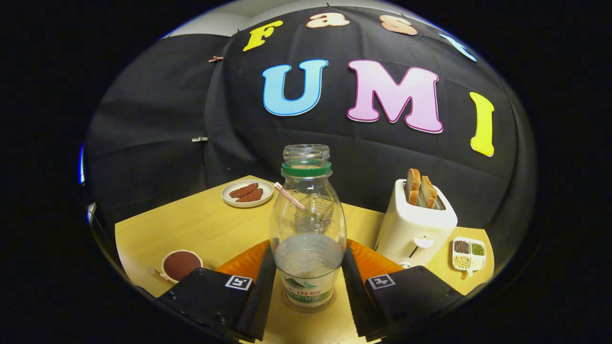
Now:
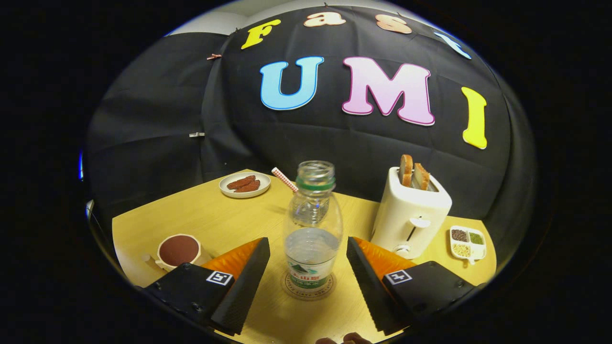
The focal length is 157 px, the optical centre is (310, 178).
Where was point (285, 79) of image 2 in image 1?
[288, 83]
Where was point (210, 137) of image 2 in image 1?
[213, 142]
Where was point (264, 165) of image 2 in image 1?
[267, 171]
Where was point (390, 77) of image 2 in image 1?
[397, 82]
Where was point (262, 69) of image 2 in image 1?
[264, 73]
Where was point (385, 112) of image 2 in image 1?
[392, 120]
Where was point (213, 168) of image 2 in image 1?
[216, 173]
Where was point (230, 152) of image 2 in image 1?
[233, 157]
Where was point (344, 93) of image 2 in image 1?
[350, 99]
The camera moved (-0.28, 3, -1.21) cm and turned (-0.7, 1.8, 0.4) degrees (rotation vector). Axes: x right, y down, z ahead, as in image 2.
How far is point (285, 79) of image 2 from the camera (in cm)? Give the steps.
Match in image 1: (288, 83)
Lens distortion: too large to triangulate
Depth ≈ 56.4 cm
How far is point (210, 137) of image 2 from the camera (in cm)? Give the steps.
Match in image 1: (213, 142)
Lens distortion: too large to triangulate
Depth ≈ 86.4 cm
